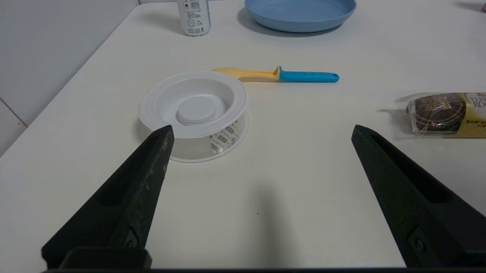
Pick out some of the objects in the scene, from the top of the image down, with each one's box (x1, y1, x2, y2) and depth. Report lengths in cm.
1. white can: [177, 0, 211, 36], 38.0 cm
2. yellow and blue spatula: [213, 66, 339, 83], 29.3 cm
3. white plastic container: [139, 71, 249, 162], 23.8 cm
4. packaged chocolate candy: [395, 93, 486, 138], 21.3 cm

